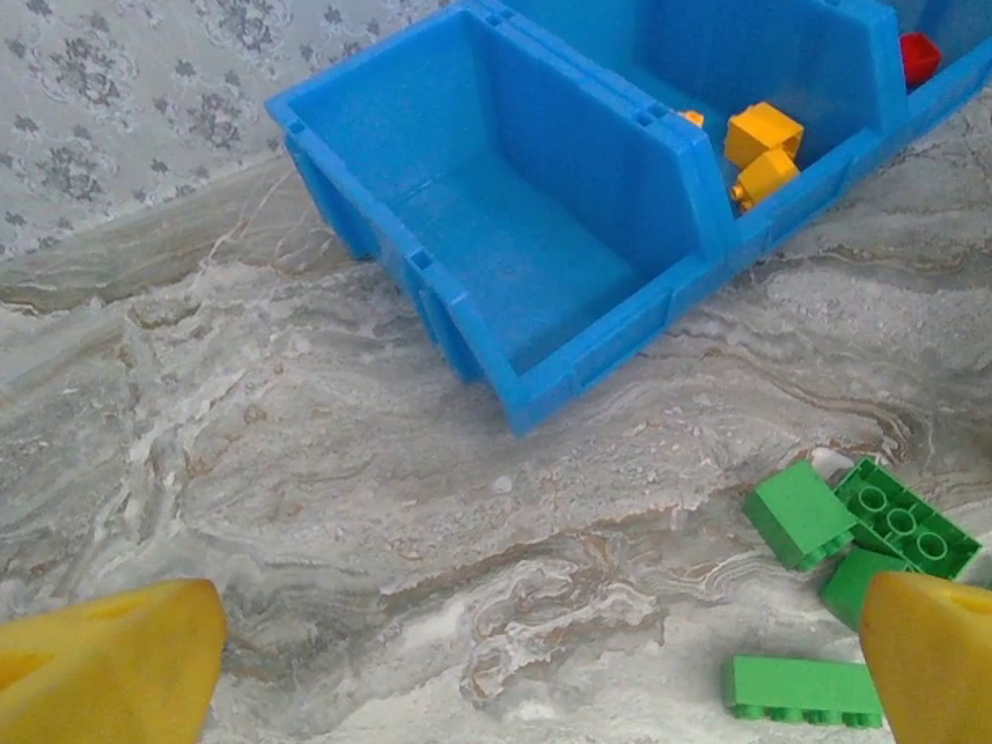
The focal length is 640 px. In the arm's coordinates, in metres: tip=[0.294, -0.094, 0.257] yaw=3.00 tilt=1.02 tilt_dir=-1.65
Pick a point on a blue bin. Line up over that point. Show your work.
Blue bin: at (500, 152)
Where the gripper would land: (590, 730)
Offset right in the image: about -0.048 m
Offset up in the image: about 0.381 m
Image right, in the arm's axes = (cos(yaw), sin(yaw)) = (cos(3.00), sin(3.00)) = (-0.990, 0.141)
Image up, in the arm's axes = (-sin(yaw), cos(yaw)) = (-0.141, -0.990)
Move = offset right * image right + offset up * image up = -0.048 * (-0.990, 0.141) + 0.381 * (-0.141, -0.990) = (-0.006, -0.384) m
Goal = tip + move = (0.294, -0.094) + (-0.006, -0.384) = (0.288, -0.478) m
Length of the move = sqrt((-0.006)^2 + (-0.384)^2) = 0.384 m
Lined up before the move (within 0.02 m)? 0.384 >= 0.02, so no
